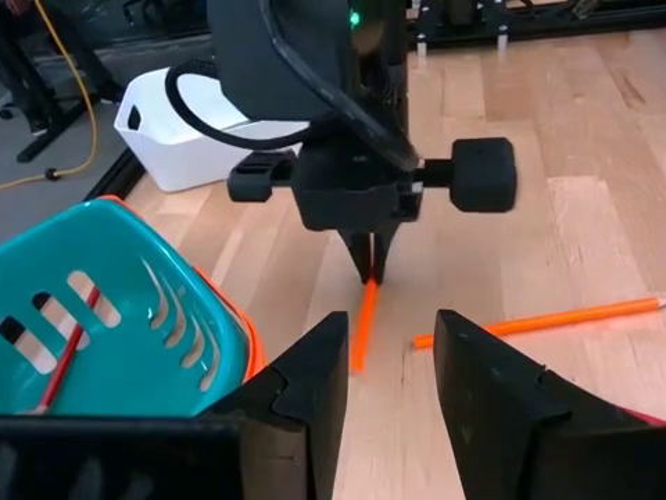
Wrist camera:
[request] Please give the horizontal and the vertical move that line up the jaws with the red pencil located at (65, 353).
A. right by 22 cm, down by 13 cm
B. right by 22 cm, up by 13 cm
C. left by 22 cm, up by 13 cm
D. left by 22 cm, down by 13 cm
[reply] D
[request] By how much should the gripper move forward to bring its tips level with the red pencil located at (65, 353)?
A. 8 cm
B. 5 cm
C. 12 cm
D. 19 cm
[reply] D
